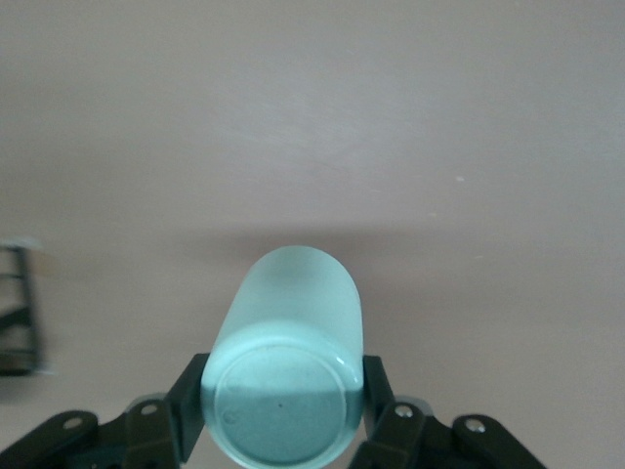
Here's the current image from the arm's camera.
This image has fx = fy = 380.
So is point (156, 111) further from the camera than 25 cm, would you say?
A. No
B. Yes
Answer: B
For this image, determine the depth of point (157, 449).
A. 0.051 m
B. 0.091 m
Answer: B
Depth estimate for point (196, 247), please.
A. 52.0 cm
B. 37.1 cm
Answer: B
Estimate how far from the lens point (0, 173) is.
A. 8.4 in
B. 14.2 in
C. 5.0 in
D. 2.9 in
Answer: B
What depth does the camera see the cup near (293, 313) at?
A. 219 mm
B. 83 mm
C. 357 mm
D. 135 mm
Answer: D
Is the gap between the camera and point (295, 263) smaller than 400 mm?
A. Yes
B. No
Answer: A
